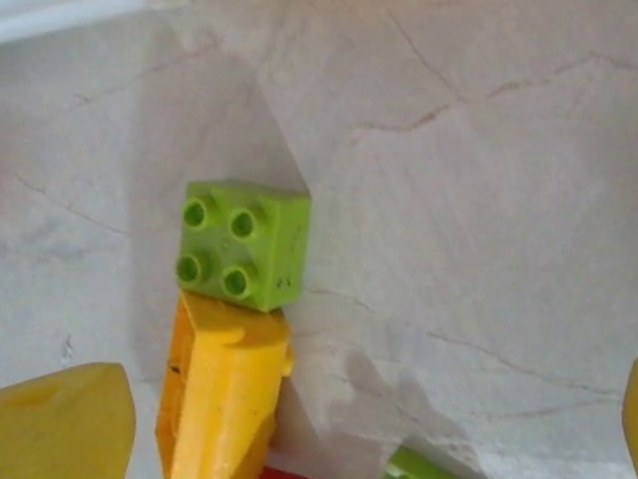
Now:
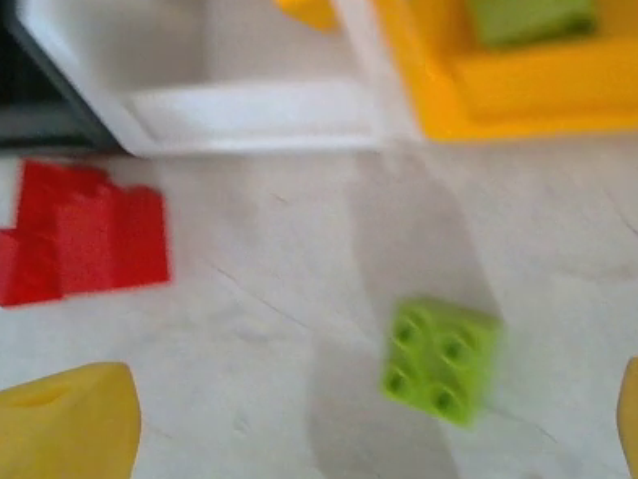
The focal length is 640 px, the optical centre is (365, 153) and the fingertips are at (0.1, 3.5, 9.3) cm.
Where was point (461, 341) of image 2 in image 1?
[250, 215]
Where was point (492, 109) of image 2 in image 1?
out of view
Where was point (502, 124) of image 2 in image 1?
out of view
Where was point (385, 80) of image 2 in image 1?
out of view
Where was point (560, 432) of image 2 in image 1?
[376, 301]
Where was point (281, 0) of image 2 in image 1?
out of view
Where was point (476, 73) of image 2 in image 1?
out of view
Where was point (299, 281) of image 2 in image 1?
[108, 182]
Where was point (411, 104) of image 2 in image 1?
out of view
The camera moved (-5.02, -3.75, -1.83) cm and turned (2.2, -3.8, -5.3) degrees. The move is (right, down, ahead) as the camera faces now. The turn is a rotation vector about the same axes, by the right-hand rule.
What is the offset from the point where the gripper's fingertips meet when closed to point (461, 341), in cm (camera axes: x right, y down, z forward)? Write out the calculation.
In image 1: (250, 215)
Lens distortion: small
Without the rotation = (250, 215) rotated by (-2.2, 3.8, 5.3) degrees = (287, 230)
Parallax in x = 287 - 461 = -174 px
Pixels from centre = 287 - 365 = -78 px
Depth = (focal length * move right - pixels from centre * move ahead) / parallax = (640 * (-5.02) - (-78) * (-1.83)) / (-174) = (-3212.8 - 142.74) / (-174) = -3355.54 / (-174) = 19.3 cm
Right of the camera = (x - centre x) * depth / focal length = (461 - 365) * 19.3 / 640 = 2.9 cm
Down from the camera = (y - centre y) * depth / focal length = (341 - 153) * 19.3 / 640 = 5.7 cm
Offset = (right, down, depth) - fingertips = (2.9, 5.7, 19.3) - (0.1, 3.5, 9.3) = (2.8, 2.2, 10.0) cm
Is that point where the fingertips would close? no
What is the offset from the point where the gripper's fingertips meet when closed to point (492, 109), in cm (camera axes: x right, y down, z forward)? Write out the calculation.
In image 1: out of view, so can't triangulate
Estimated depth ≈ 17.5 cm
Right of the camera = (x - centre x) * depth / focal length = (492 - 365) * 17.5 / 640 = 3.5 cm
Down from the camera = (y - centre y) * depth / focal length = (109 - 153) * 17.5 / 640 = -1.2 cm
Offset = (right, down, depth) - fingertips = (3.5, -1.2, 17.5) - (0.1, 3.5, 9.3) = (3.4, -4.7, 8.2) cm
Is that point where the fingertips would close? no
